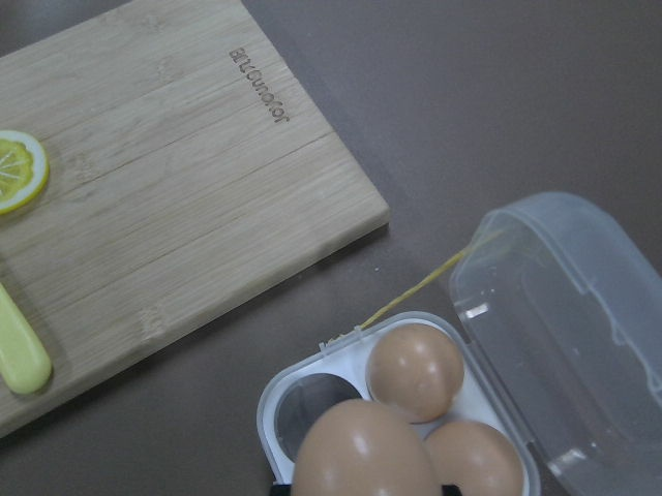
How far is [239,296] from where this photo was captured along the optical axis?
0.853 ft

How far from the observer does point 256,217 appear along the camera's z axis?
274mm

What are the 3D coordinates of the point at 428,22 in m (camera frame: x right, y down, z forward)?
(0.071, -0.167, 0.351)

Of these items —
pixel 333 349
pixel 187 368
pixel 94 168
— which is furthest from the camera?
pixel 94 168

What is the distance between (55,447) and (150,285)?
9.4 centimetres

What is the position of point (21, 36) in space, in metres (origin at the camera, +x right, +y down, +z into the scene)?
(-0.232, -0.161, 0.358)

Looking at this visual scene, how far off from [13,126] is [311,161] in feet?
0.632

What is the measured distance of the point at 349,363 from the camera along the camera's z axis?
0.746ft

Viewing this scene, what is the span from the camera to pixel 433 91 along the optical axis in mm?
326

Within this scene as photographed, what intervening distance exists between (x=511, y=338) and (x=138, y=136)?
24.3cm

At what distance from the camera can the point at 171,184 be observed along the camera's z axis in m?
0.284

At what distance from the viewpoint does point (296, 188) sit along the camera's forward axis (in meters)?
0.280

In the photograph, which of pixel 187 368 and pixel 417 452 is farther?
pixel 187 368

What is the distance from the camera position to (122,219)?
0.275 metres

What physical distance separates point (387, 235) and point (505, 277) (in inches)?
3.49

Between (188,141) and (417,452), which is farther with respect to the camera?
(188,141)

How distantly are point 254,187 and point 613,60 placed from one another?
0.865 ft

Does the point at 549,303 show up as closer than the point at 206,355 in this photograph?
Yes

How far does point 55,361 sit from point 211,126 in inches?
6.25

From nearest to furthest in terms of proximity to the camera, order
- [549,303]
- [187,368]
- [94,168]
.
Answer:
[549,303]
[187,368]
[94,168]

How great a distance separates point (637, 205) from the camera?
28.8 cm

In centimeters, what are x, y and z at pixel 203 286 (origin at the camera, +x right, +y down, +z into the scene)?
(-6.9, 1.9, 25.9)

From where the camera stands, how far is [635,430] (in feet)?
0.607
